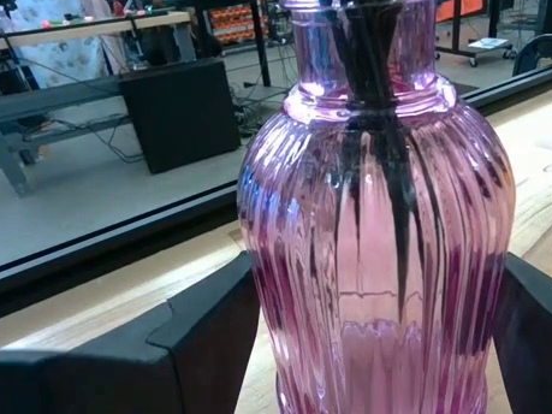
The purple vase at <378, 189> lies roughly 4.3 cm from the fingertips.
